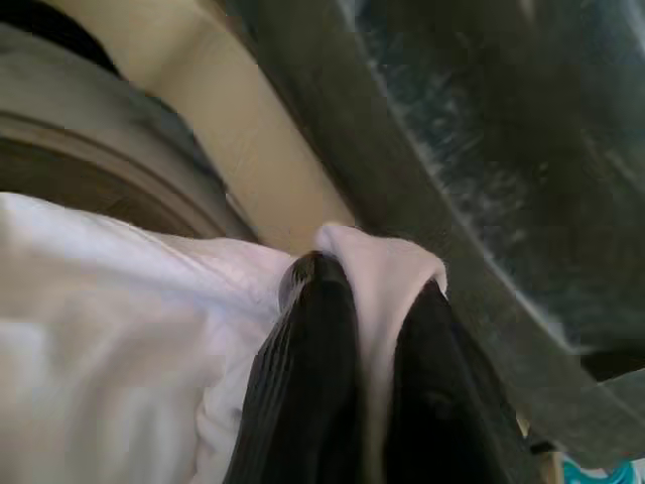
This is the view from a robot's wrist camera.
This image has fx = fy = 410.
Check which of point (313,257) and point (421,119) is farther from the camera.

point (421,119)

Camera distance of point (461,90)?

about 20.7 centimeters

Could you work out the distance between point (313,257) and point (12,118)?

about 22.4 centimeters

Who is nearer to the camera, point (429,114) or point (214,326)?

point (214,326)

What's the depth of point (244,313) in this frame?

about 10.4 centimeters

